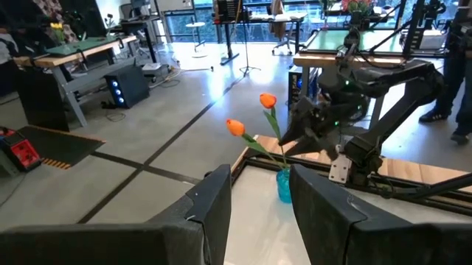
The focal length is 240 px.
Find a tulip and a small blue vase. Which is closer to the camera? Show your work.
Tulip: at (268, 99), depth ~ 57.9 cm
Small blue vase: at (282, 172), depth ~ 67.5 cm
Compare the depths: 57.9 < 67.5
Answer: tulip
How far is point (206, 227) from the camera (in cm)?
6.2
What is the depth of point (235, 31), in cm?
493.6
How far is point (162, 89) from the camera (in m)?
3.908
